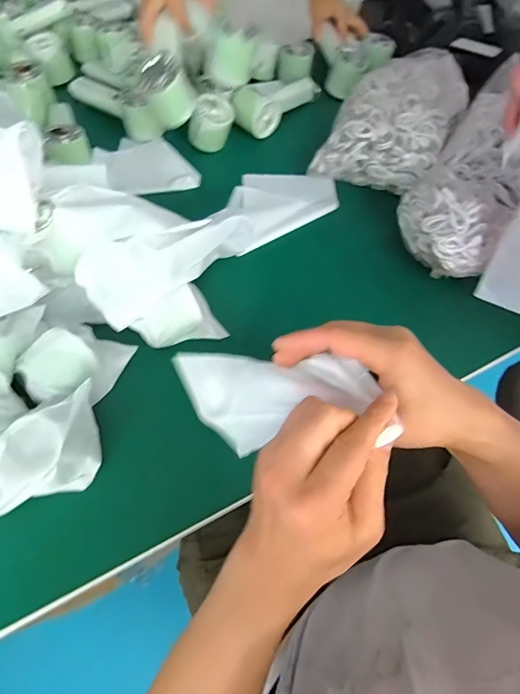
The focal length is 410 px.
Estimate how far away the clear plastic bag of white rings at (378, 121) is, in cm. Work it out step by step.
Opposite edges: (439, 49), (358, 186)
Physical size ≈ 25.8 cm
Apparent size = √((439 - 358)² + (186 - 49)²) = 159 px
Depth = focal length · physical size / apparent size = 410 · 25.8 / 159 = 66.5 cm
